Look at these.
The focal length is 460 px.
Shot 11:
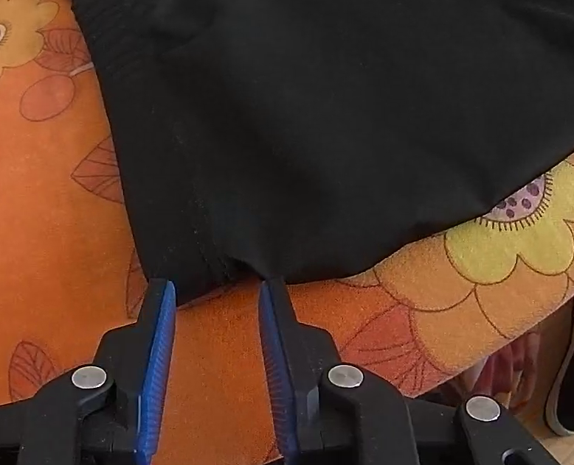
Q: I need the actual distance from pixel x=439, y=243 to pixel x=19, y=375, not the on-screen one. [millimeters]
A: 163 mm
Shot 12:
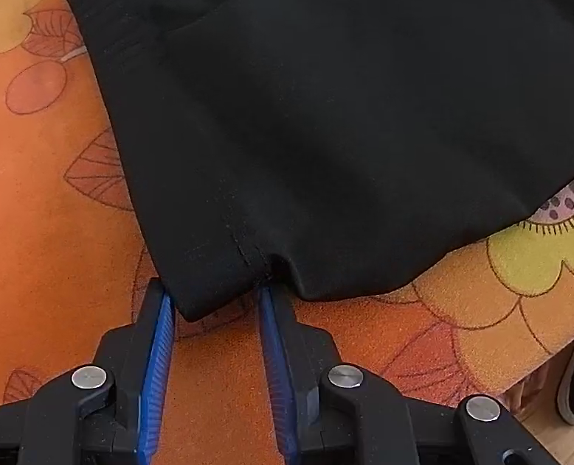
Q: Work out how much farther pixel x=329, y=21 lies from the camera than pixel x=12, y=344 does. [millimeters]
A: 38 mm
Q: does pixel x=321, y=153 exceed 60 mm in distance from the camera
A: Yes
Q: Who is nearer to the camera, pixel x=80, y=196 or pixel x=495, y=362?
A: Pixel x=495, y=362
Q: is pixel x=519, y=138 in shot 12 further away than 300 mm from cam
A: No
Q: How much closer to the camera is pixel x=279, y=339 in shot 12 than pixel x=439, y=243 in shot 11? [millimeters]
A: 67 mm
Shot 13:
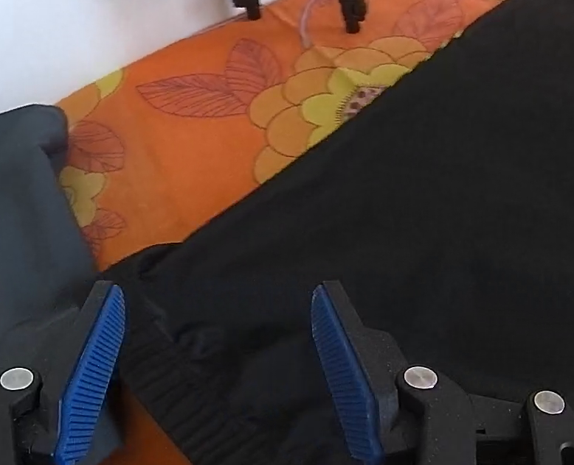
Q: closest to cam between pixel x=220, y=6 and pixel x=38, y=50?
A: Pixel x=38, y=50
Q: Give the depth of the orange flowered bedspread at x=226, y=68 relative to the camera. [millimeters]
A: 326 mm
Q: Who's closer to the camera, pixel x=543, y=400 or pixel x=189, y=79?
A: Pixel x=543, y=400
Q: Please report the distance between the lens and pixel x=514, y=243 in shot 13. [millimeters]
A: 198 mm
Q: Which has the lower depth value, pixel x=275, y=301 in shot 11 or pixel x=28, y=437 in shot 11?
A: Pixel x=28, y=437 in shot 11
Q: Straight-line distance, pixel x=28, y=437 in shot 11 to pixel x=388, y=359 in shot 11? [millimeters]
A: 114 mm
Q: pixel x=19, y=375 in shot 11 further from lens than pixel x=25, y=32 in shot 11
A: No
